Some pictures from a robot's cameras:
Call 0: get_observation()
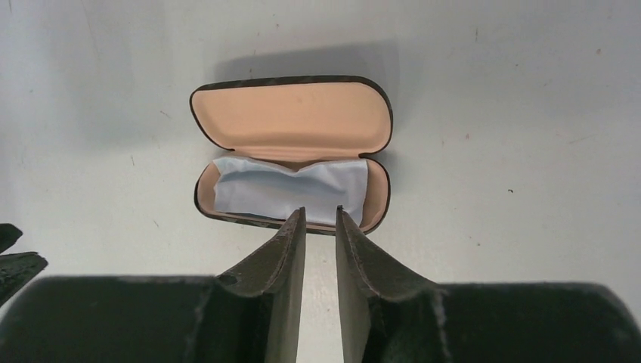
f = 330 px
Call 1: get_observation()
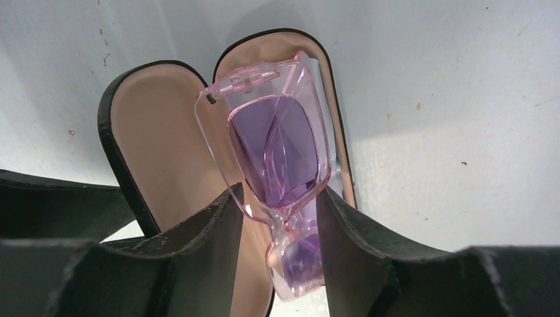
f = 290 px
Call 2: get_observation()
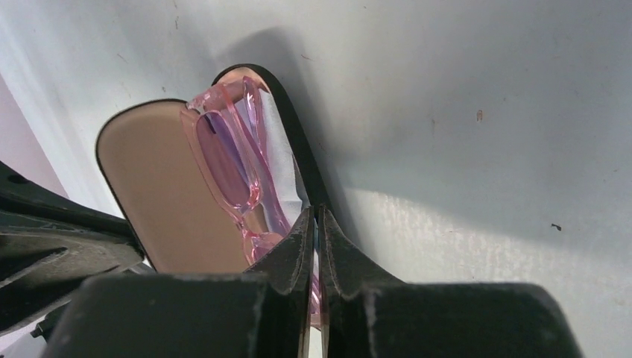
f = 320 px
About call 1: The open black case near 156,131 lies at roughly 0.127 meters from the camera.
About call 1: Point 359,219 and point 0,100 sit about 0.230 meters from each other.
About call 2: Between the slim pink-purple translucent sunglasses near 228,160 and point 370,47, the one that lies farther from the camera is the slim pink-purple translucent sunglasses near 228,160.
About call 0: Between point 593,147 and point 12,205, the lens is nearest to point 593,147.
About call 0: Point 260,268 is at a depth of 0.082 meters.
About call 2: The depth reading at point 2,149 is 0.621 meters.
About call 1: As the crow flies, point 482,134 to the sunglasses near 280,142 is 0.115 meters.
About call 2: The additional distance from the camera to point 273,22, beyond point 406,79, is 0.027 meters.
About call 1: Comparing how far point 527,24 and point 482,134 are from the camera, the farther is point 482,134.
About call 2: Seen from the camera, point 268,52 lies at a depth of 0.157 meters.
